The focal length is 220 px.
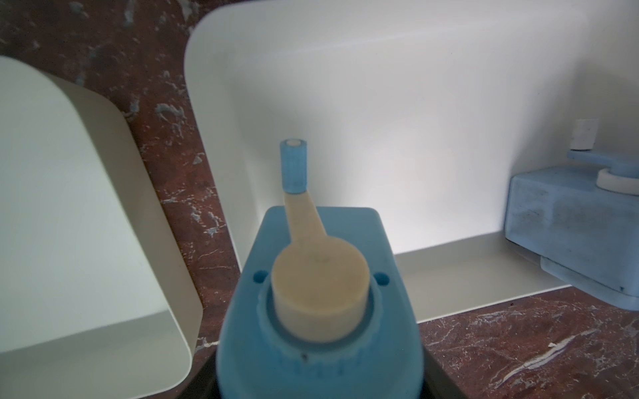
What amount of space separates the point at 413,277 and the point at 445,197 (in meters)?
0.07

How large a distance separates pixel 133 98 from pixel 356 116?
138mm

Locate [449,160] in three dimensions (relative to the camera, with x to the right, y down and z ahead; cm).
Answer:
(9.8, -2.7, 16.9)

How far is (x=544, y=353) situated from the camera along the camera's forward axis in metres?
0.25

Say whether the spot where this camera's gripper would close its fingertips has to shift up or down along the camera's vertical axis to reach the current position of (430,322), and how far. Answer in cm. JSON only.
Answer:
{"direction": "down", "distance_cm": 6.2}

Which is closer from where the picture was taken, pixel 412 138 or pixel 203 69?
pixel 203 69

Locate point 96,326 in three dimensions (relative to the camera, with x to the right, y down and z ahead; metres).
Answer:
(-0.172, 0.092, 0.172)

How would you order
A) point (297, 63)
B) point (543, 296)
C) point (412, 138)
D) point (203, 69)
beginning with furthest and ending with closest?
point (543, 296), point (412, 138), point (297, 63), point (203, 69)

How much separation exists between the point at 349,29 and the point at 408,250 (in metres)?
0.15

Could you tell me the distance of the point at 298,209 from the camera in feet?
0.28

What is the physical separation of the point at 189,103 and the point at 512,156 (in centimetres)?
23.7

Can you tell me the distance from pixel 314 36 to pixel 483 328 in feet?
0.95

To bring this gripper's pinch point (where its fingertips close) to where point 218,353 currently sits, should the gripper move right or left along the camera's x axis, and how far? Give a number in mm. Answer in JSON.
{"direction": "left", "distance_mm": 25}

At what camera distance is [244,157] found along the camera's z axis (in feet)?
0.49

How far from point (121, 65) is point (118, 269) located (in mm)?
128

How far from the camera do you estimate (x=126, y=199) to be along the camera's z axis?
0.12m

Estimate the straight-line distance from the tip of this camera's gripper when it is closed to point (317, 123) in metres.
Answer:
0.11

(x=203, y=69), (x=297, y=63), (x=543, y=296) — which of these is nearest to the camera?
(x=203, y=69)

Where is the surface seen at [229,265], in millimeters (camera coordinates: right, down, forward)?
(-69, 48, 173)

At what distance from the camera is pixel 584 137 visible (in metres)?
0.16

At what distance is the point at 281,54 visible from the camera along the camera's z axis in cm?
13.2

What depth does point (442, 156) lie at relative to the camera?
0.17 metres

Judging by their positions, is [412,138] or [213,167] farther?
[412,138]

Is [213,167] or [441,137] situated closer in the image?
[213,167]

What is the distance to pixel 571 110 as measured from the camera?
0.17 meters

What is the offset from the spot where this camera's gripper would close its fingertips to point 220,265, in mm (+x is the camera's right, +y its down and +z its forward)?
(-76, -2, 77)

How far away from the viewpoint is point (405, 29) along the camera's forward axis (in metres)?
0.13
